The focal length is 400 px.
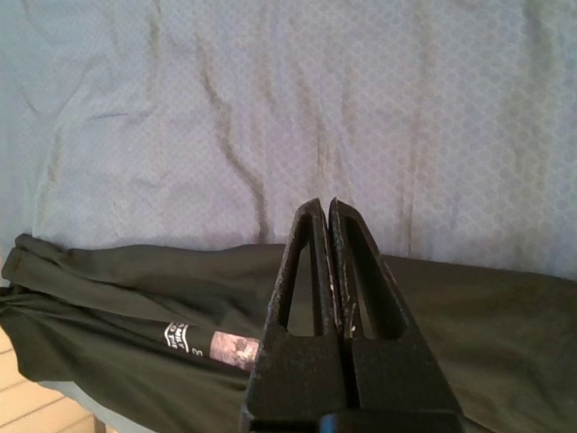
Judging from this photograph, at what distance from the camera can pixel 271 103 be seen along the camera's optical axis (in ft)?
1.086

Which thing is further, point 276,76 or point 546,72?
point 276,76

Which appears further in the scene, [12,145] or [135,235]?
[12,145]

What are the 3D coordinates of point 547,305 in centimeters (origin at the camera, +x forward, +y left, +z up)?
(22.8, -14.9, -5.1)

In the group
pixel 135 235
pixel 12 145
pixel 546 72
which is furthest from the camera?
pixel 12 145

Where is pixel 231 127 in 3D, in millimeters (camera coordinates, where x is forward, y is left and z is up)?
(353, 50, 78)

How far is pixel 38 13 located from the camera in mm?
513

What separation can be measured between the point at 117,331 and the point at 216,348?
142 mm

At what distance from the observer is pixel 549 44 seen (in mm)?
227

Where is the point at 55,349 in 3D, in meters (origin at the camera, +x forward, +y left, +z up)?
(0.493, 0.288, -0.164)

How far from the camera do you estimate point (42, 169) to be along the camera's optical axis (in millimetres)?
523

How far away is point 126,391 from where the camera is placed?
44.2cm

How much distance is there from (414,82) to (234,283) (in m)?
0.219

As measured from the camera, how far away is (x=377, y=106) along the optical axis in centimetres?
28.3

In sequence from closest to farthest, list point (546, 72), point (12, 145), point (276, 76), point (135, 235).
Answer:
1. point (546, 72)
2. point (276, 76)
3. point (135, 235)
4. point (12, 145)

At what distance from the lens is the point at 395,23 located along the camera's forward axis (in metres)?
0.274

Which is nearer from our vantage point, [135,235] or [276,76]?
[276,76]

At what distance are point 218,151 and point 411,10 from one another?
191 mm

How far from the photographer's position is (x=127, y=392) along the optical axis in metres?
0.441

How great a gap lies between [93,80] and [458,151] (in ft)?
1.326

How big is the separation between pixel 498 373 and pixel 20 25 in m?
0.677

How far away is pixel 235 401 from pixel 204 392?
0.036 m

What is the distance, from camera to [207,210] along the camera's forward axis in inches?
14.63
